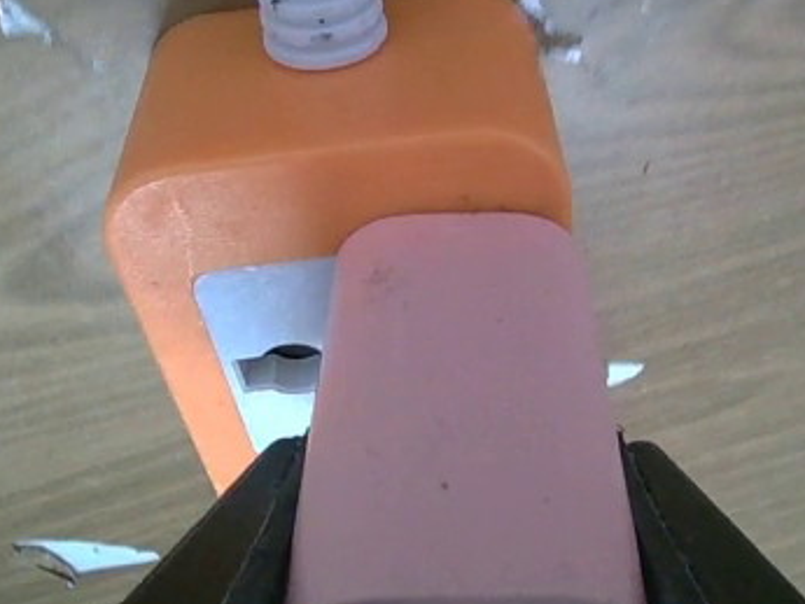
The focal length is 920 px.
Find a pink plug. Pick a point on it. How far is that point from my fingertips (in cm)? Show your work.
Where the fingertips would meet: at (467, 490), depth ≈ 9.6 cm
Pink plug: at (467, 598), depth ≈ 6.7 cm
Ahead = object depth − fingertip depth = 6.7 − 9.6 = -2.9 cm
Right of the fingertips ≈ 0.0 cm
Down from the fingertips ≈ -0.2 cm
Total distance = √(ahead² + right² + down²) = √((-2.9)² + 0.0² + (-0.2)²) = 2.9 cm
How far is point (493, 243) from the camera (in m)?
0.093
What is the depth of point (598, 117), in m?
0.125
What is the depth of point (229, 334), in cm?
10.1
